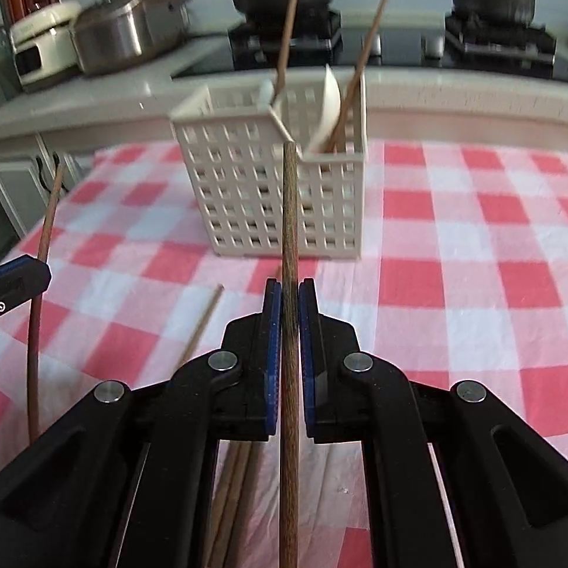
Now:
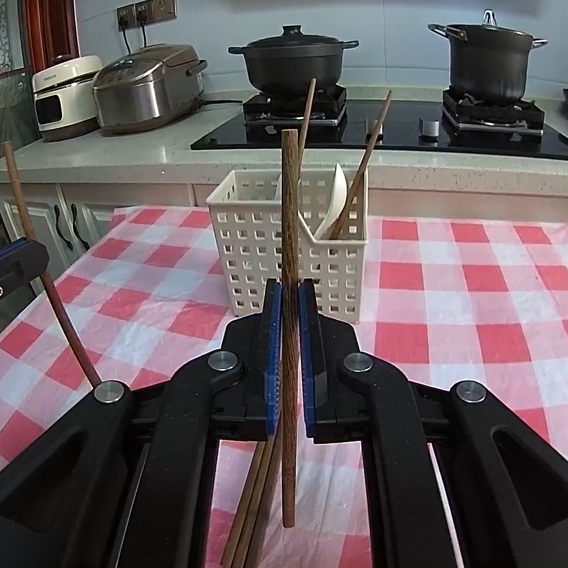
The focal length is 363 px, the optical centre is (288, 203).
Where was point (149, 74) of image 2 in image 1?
[129, 10]
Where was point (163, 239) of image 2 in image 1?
[141, 177]
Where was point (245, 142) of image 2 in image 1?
[231, 69]
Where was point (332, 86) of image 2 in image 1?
[325, 9]
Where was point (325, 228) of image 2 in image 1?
[316, 143]
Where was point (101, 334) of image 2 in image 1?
[71, 286]
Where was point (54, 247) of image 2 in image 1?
[40, 201]
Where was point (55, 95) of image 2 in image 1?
[34, 45]
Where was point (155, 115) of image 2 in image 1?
[137, 52]
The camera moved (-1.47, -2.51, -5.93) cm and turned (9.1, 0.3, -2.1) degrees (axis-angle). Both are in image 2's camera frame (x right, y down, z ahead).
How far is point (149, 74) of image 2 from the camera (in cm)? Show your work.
Match in image 1: (129, 10)
Lens distortion: too large to triangulate
Depth by eye ≈ 81.9 cm
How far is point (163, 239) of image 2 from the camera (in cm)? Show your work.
Match in image 1: (141, 177)
Lens distortion: too large to triangulate
Depth by eye ≈ 56.9 cm
